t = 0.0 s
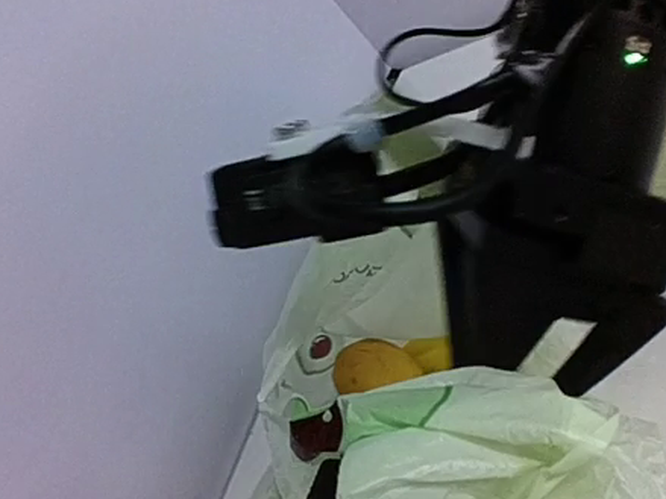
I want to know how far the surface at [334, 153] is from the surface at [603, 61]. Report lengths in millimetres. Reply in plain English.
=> Approximately 78 mm.
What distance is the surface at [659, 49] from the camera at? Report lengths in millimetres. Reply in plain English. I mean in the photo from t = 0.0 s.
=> That's 117 mm.
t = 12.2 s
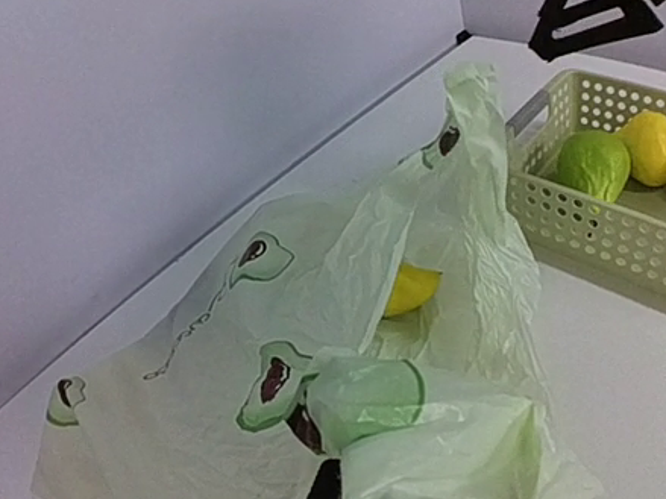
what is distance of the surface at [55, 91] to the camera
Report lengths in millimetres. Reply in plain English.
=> The depth is 426 mm.
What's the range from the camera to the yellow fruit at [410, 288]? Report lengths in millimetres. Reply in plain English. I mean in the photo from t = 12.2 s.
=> Around 389 mm.
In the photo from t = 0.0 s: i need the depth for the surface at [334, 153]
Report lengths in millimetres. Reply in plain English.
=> The camera is 138 mm from the surface at [334, 153].
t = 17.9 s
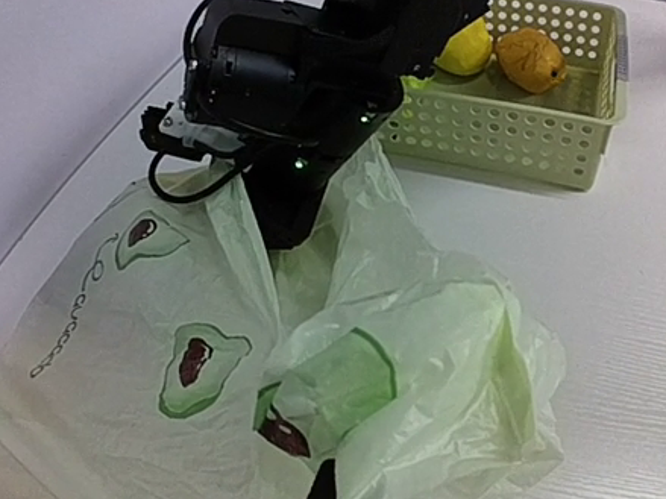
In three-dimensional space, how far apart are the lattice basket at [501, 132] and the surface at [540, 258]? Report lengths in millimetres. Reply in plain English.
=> 105 mm
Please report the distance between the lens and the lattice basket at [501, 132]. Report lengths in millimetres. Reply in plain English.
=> Approximately 390 mm.
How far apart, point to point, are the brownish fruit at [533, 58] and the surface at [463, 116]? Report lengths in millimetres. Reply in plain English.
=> Somewhere around 125 mm.
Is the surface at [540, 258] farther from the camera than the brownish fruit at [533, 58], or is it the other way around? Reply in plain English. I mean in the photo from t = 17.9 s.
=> That would be the brownish fruit at [533, 58].
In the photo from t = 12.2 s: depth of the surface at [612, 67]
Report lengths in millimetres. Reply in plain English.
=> 660 mm, roughly.
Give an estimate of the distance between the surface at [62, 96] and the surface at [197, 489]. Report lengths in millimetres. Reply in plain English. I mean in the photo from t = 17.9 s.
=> My estimate is 465 mm.
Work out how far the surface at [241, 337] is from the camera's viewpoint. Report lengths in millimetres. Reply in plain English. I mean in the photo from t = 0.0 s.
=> The depth is 612 mm.
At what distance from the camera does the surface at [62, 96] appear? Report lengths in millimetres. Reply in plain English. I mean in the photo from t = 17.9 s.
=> The camera is 537 mm from the surface at [62, 96].
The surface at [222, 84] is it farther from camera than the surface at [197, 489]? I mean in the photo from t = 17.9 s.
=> No.
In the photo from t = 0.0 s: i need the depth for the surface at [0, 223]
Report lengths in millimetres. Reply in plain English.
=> 426 mm.
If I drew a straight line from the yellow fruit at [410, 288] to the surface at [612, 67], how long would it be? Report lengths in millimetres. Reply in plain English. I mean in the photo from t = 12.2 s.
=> Just about 539 mm.
